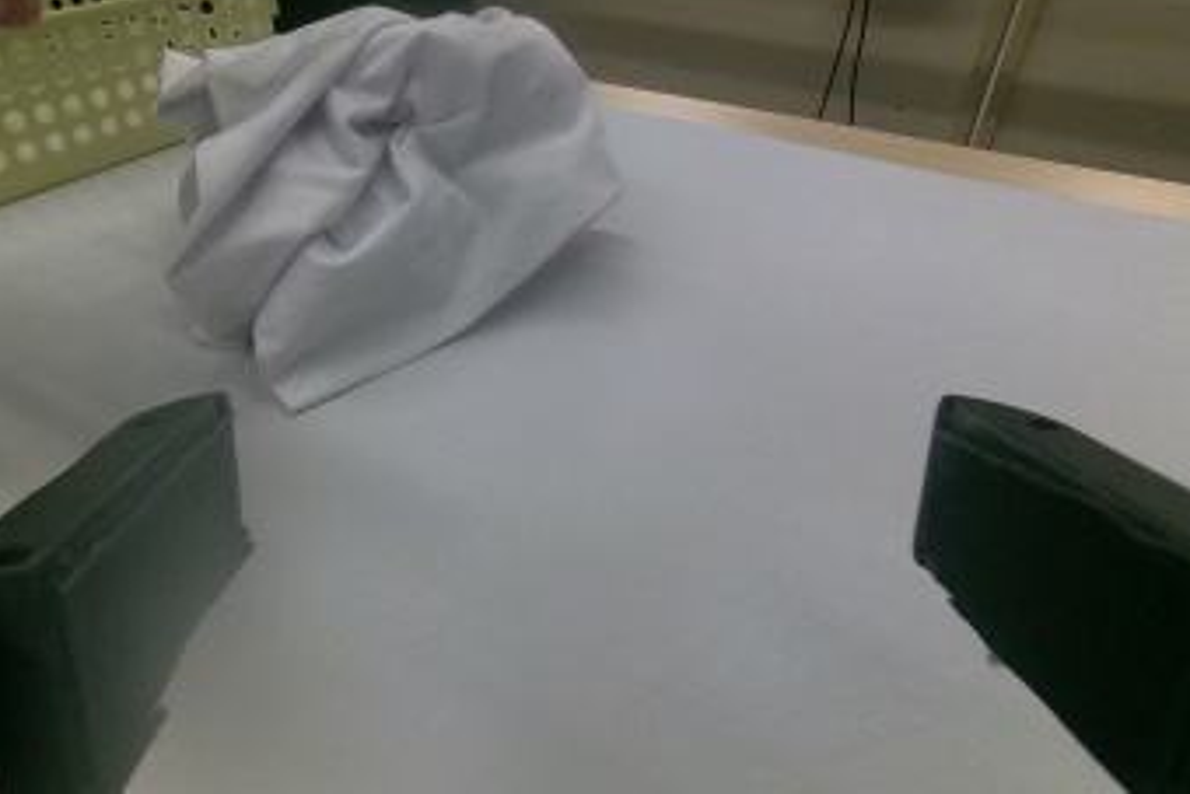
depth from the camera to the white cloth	25.6 centimeters.
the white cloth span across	15.1 centimeters.
